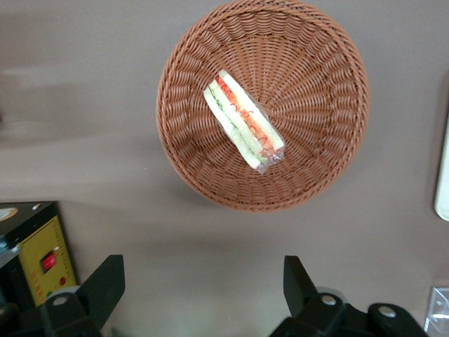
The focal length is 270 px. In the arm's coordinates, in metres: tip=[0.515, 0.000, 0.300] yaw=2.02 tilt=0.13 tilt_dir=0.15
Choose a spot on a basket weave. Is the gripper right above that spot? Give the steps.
Basket weave: at (285, 52)
Where the gripper would land: (224, 153)
Error right in the image ≈ 0.090 m
Error up in the image ≈ 0.148 m
Image right, in the arm's axes = (cos(yaw), sin(yaw)) = (cos(2.02), sin(2.02)) = (-0.434, 0.901)
Image up, in the arm's axes = (-sin(yaw), cos(yaw)) = (-0.901, -0.434)
Move = error right × image right + error up × image up = 0.090 × (-0.434, 0.901) + 0.148 × (-0.901, -0.434) = (-0.172, 0.017) m
Target = tip + move = (0.515, 0.000) + (-0.172, 0.017) = (0.343, 0.017) m
Length of the move = √((-0.172)² + 0.017²) = 0.173 m
Lined up (within 0.02 m)? 0.173 ≥ 0.02, so no
